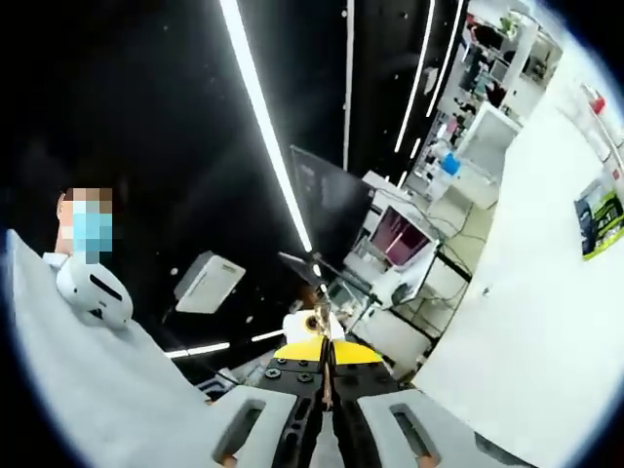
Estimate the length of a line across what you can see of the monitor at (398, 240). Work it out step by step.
Physical span: about 20.9 cm
Endpoints: (378, 223), (415, 254)
Apparent span = sqrt((415 - 378)^2 + (254 - 223)^2) = 48 px
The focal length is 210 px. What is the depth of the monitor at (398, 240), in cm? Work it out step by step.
Depth = focal length * physical span / apparent span = 210 * 20.9 / 48 = 91.4 cm
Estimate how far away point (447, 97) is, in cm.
366.1
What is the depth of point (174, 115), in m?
1.153
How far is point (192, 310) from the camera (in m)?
2.249
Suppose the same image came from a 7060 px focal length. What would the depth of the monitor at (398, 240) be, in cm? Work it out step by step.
Depth = focal length * physical span / apparent span = 7060 * 20.9 / 48 = 3074.0 cm
